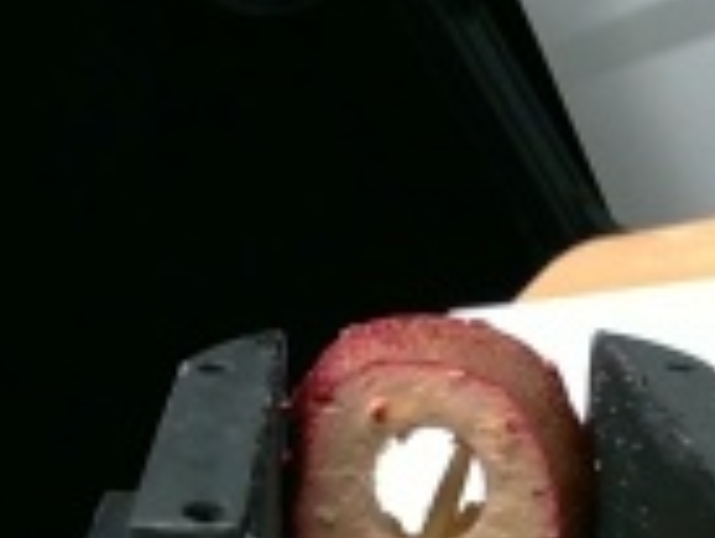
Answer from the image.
- What is the distance between the camera and pixel x=399, y=60? I need it in m. No need to be exact. Answer in JSON.
- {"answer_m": 1.6}
- Could you estimate how far pixel x=618, y=54 is from the camera? I need it in m. No need to be exact. Answer in JSON.
- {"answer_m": 1.8}
- Quick one: depth of pixel x=33, y=248? I need it in m. No need to be exact. Answer in JSON.
- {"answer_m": 1.3}
